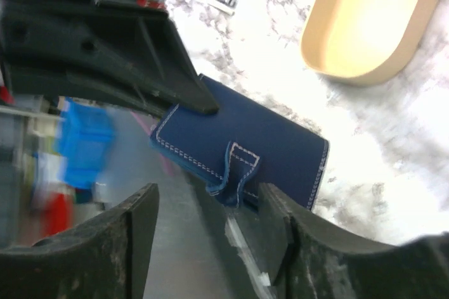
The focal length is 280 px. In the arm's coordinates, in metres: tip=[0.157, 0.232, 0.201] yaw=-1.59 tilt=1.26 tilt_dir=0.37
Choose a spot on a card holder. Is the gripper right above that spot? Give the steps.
Card holder: pixel (243, 148)
Going straight down, the gripper lands at: (215, 188)
Error right in the image ≈ 0.005 m
Error up in the image ≈ 0.024 m
Image right, in the arm's axes = (cos(yaw), sin(yaw)) = (cos(-1.59), sin(-1.59)) = (-0.019, -1.000)
Image up, in the arm's axes = (-sin(yaw), cos(yaw)) = (1.000, -0.019)
Move = error right × image right + error up × image up = 0.005 × (-0.019, -1.000) + 0.024 × (1.000, -0.019) = (0.024, -0.005) m
Target = tip + move = (0.157, 0.232) + (0.024, -0.005) = (0.181, 0.227) m
Distance to move = √(0.024² + (-0.005)²) = 0.025 m
Lined up (within 0.02 m)? 0.025 ≥ 0.02, so no
